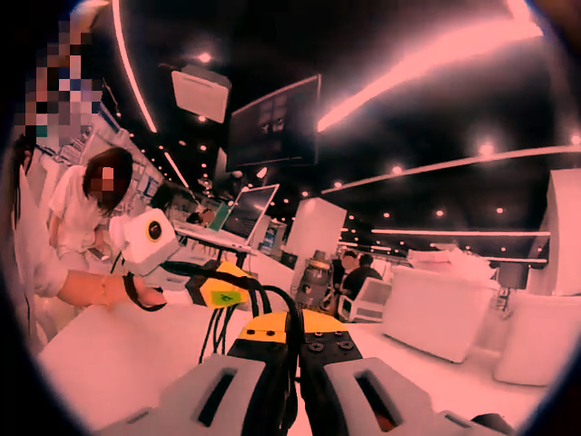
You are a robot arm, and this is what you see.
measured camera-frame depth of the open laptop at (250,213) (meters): 0.73
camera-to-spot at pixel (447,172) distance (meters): 2.61
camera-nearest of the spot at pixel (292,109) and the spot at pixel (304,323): spot at pixel (304,323)
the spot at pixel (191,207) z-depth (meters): 5.79
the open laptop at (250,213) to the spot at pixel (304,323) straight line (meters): 0.67
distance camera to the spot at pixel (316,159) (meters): 0.62
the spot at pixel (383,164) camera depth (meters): 3.30
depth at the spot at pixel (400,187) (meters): 3.72
